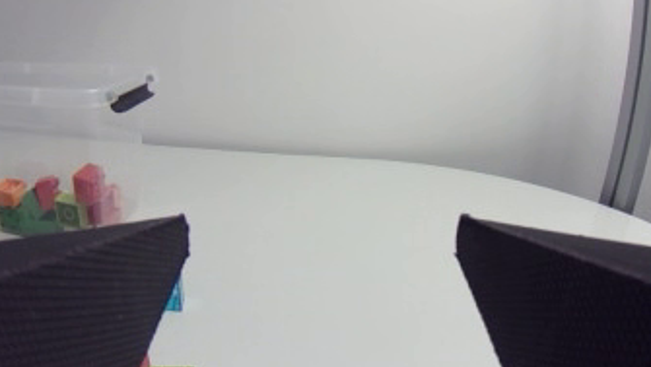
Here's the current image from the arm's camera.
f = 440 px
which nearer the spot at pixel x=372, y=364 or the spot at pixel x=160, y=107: the spot at pixel x=372, y=364
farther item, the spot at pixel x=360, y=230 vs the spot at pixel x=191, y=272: the spot at pixel x=360, y=230
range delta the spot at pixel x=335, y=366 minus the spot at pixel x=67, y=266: 26.6 cm
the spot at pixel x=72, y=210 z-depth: 40.5 cm
